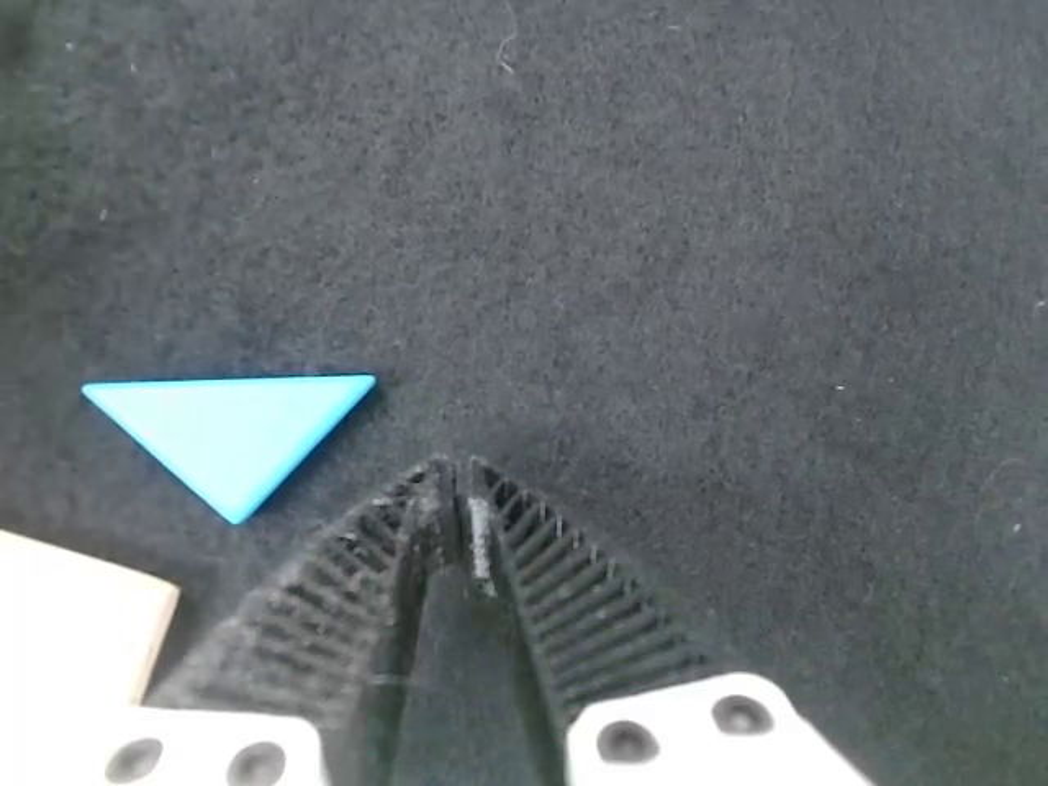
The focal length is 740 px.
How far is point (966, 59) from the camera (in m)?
0.162
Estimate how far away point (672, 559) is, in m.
0.145
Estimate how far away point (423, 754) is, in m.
0.134
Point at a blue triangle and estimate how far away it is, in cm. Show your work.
Pixel: (231, 429)
Edges: (228, 379), (233, 523)
Span in the image = √((233 - 228)² + (523 - 379)²) = 144 px
Real span ≈ 2.5 cm
Depth = focal length × real span / span in the image = 740 × 2.5 / 144 = 12.8 cm
